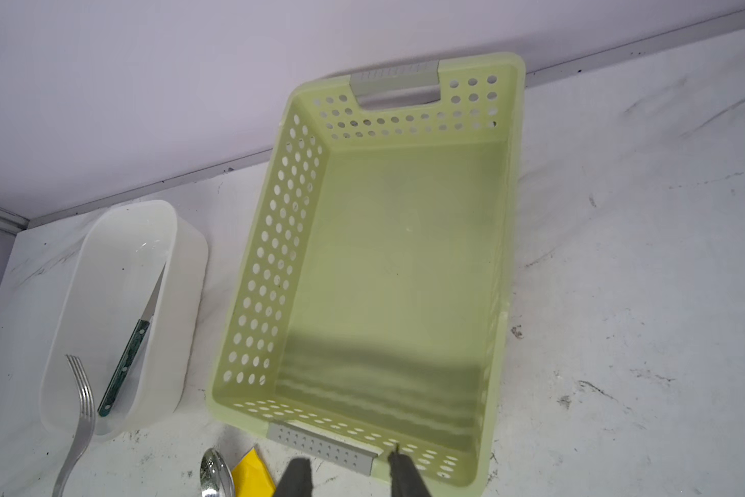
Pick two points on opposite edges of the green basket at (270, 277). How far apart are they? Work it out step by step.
Physical span ~ 29.3 cm
Edge pixels: (343, 466), (404, 66)
Span in the image = sqrt((404 - 343)**2 + (466 - 66)**2) = 405 px
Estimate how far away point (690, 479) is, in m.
0.217
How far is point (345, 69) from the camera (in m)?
0.360
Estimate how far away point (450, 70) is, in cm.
27.4
